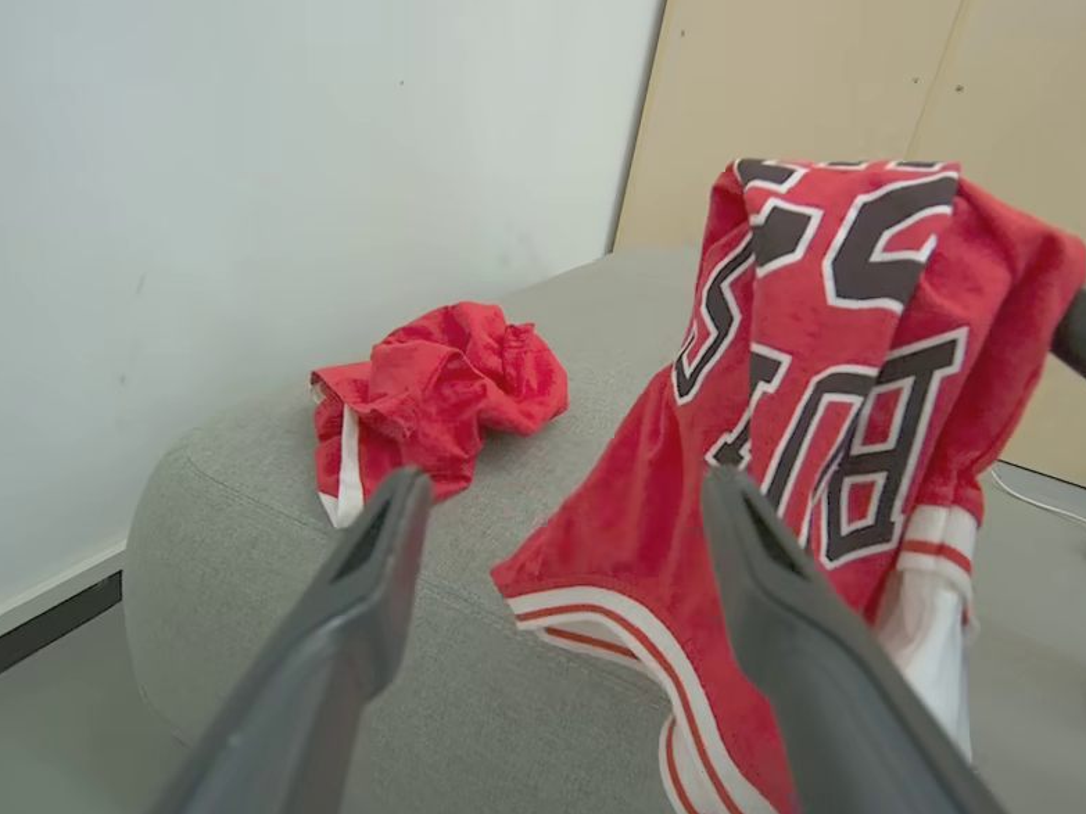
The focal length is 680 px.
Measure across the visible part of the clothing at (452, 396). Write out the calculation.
True size ≈ 18.1 cm
Edges: (317, 468), (547, 347)
Apparent size = √((547 - 317)² + (468 - 347)²) = 260 px
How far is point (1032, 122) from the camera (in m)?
1.149
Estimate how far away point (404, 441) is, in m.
0.397
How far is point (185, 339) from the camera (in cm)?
69.9
